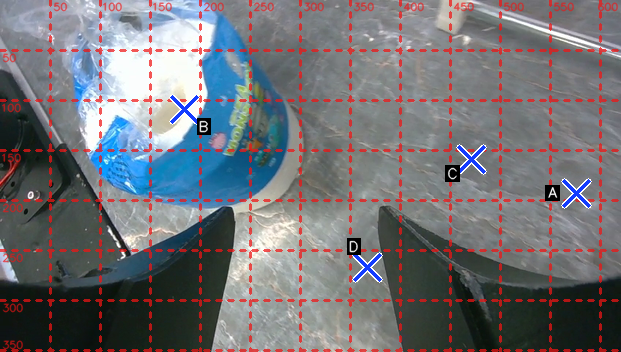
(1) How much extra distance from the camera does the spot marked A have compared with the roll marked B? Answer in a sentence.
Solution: Taking the roll marked B as the reference, the spot marked A is farther away by 5.8 centimeters.
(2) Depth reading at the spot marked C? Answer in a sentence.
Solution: The camera sees the spot marked C at a depth of 22.3 centimeters.
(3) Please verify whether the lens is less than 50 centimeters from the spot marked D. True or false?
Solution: True.
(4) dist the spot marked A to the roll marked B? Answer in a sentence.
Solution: The straight-line distance between the spot marked A and the roll marked B is 24.0 centimeters.
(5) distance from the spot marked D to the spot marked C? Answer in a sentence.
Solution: The distance separating the spot marked D and the spot marked C is roughly 10.7 centimeters.
